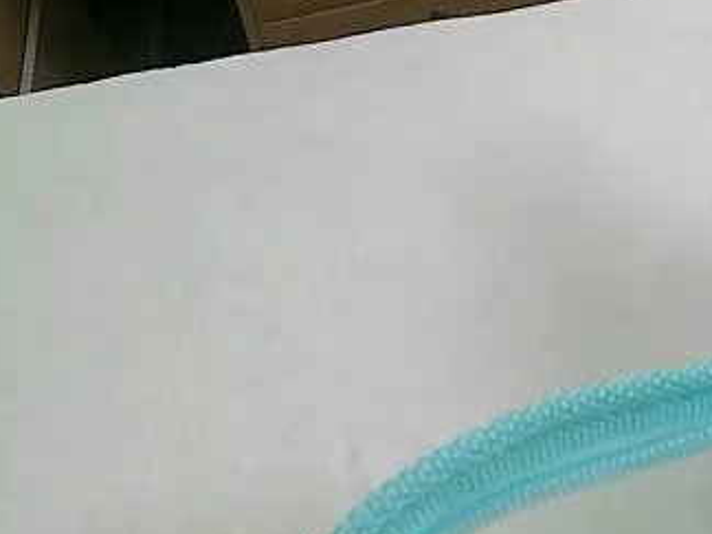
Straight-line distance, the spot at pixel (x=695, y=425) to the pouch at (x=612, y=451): 0.015 meters.
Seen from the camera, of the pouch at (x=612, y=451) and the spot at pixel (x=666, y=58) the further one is the spot at pixel (x=666, y=58).
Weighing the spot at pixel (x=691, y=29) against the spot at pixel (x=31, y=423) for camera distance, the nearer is the spot at pixel (x=31, y=423).
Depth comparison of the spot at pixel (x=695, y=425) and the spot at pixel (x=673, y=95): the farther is the spot at pixel (x=673, y=95).
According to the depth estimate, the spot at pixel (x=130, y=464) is 0.355 meters from the camera.
